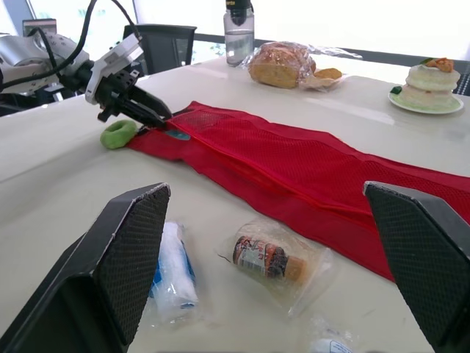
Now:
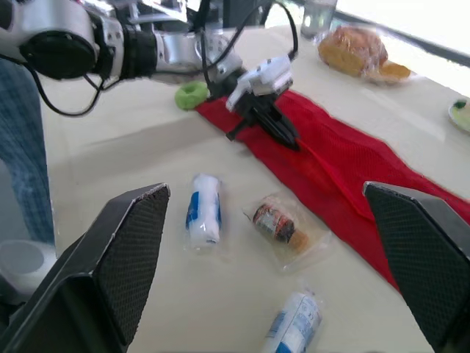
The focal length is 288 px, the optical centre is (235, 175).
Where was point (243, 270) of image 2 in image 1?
[239, 331]
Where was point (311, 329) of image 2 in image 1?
out of view
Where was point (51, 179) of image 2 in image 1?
out of view
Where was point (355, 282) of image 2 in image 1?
[379, 300]
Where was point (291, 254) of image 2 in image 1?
[293, 290]
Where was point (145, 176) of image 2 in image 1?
hidden
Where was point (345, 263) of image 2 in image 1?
[359, 280]
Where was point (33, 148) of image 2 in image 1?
out of view
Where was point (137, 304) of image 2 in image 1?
on the gripper
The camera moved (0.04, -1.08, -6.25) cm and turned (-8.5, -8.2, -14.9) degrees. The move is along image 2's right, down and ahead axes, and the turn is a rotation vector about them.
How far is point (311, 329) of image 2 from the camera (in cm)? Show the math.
Match in image 1: out of view, so can't triangulate
Depth by eye: about 22.9 cm
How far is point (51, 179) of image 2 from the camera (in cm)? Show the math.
Match in image 1: out of view, so can't triangulate
Depth by eye: about 35.9 cm
